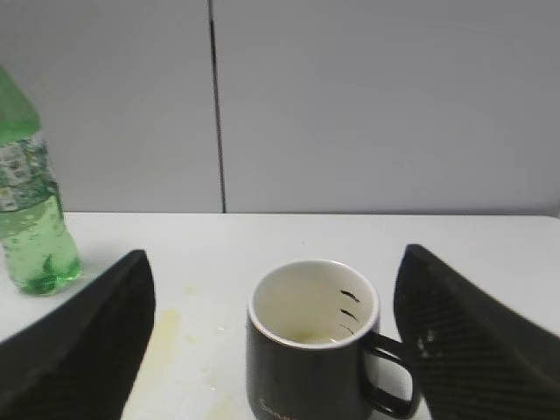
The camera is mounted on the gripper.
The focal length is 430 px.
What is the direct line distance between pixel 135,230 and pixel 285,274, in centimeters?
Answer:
That's roughly 26.1 centimetres.
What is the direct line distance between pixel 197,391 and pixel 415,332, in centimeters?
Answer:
That's roughly 24.1 centimetres.
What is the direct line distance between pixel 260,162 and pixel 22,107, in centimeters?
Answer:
That's roughly 23.2 centimetres.
